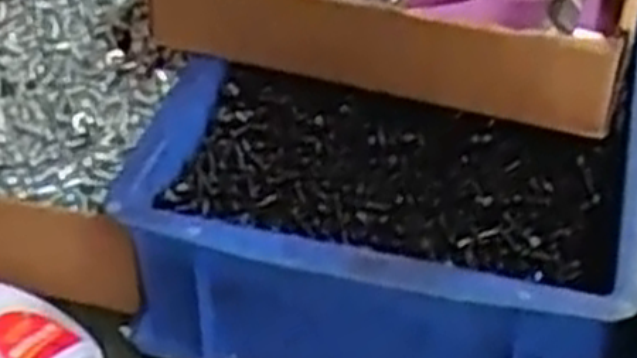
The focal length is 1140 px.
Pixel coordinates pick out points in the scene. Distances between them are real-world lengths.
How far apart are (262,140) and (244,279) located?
106 millimetres

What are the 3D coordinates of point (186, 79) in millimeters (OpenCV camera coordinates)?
(-61, -46, 526)

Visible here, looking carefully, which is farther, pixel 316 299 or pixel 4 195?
pixel 4 195

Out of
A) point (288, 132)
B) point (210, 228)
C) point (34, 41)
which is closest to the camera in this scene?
point (210, 228)

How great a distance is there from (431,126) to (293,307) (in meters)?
0.123

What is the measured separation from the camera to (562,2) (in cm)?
52.3

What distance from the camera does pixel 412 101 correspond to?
51.5 centimetres

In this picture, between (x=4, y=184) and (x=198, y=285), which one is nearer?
(x=198, y=285)

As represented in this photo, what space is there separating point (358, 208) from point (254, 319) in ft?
0.253

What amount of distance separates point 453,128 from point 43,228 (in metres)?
0.188

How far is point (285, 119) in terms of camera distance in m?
0.526

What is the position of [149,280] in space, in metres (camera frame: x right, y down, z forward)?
(-0.068, 0.041, 0.462)

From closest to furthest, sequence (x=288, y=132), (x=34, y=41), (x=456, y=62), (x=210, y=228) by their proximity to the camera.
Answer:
(x=210, y=228)
(x=456, y=62)
(x=288, y=132)
(x=34, y=41)

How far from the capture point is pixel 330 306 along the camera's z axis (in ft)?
1.425

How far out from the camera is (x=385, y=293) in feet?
1.370

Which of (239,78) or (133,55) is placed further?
(133,55)

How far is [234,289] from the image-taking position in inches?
17.40

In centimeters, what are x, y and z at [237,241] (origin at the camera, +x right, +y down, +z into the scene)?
(-3.0, 2.3, 42.4)

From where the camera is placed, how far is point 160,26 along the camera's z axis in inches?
20.49

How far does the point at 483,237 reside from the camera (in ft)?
1.605

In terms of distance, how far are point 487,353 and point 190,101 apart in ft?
0.585

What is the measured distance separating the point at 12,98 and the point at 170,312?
159 millimetres

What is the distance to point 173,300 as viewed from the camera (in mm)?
459
